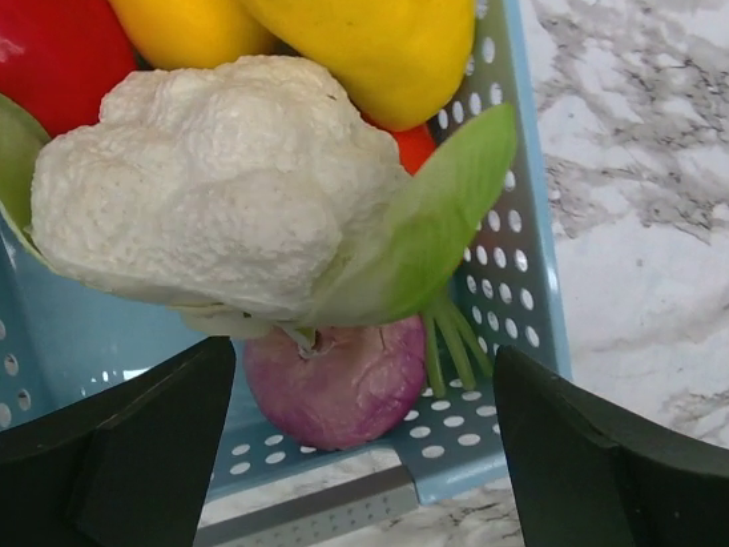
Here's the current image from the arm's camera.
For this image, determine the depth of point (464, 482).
181 mm.
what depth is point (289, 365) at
192 mm, roughly.
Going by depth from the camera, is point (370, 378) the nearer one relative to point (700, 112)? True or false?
True.
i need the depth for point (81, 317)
Roughly 228 mm from the viewpoint.
